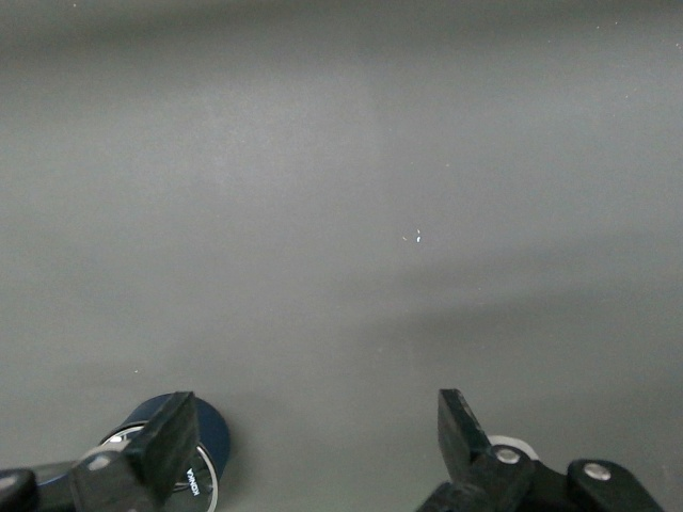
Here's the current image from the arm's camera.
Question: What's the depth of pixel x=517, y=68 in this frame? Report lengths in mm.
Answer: approximately 524 mm

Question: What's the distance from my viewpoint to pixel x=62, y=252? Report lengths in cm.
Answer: approximately 57.0 cm

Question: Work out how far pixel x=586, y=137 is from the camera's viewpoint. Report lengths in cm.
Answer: approximately 53.9 cm

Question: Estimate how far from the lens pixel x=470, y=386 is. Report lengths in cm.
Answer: approximately 60.6 cm

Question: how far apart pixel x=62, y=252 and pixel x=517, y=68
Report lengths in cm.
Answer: approximately 65.7 cm

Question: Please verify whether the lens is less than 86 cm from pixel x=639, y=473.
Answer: yep

